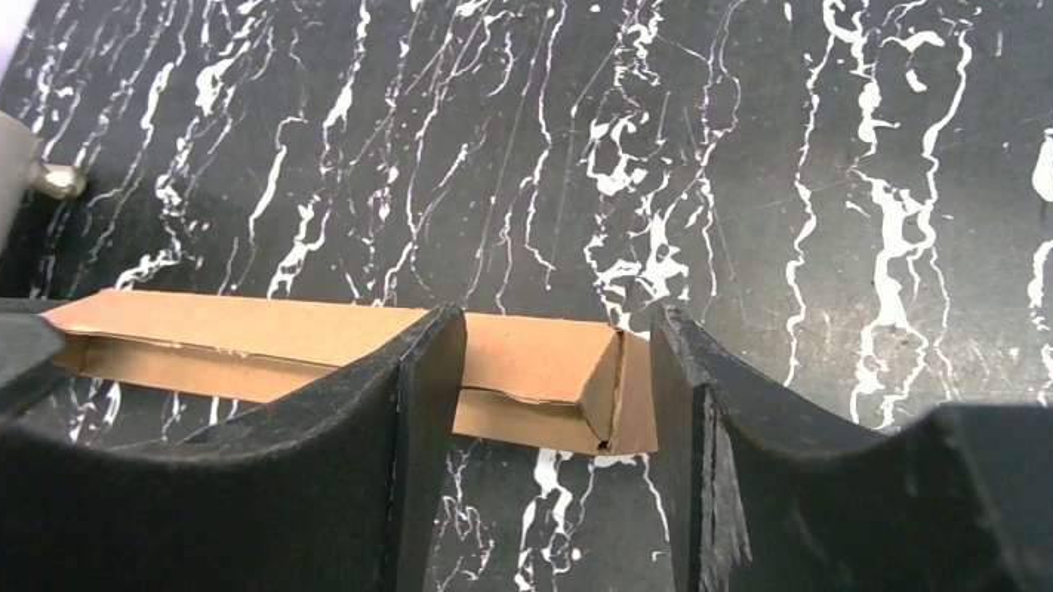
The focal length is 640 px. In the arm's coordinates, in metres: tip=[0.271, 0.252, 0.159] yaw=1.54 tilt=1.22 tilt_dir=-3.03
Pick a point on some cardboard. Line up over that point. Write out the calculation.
Cardboard: at (557, 373)
Spot straight below the gripper: (559, 321)
Offset right in the image: about 0.002 m
Offset up in the image: about -0.013 m
Image right, in the arm's axes = (cos(yaw), sin(yaw)) = (cos(1.54), sin(1.54)) = (0.031, 1.000)
Image up, in the arm's axes = (-sin(yaw), cos(yaw)) = (-1.000, 0.031)
Move = offset right * image right + offset up * image up = 0.002 * (0.031, 1.000) + (-0.013) * (-1.000, 0.031) = (0.013, 0.002) m
Goal = tip + move = (0.271, 0.252) + (0.013, 0.002) = (0.284, 0.254) m
Length of the move = sqrt(0.013^2 + 0.002^2) = 0.013 m
Lined up before the move (within 0.02 m)? 0.013 < 0.02, so yes
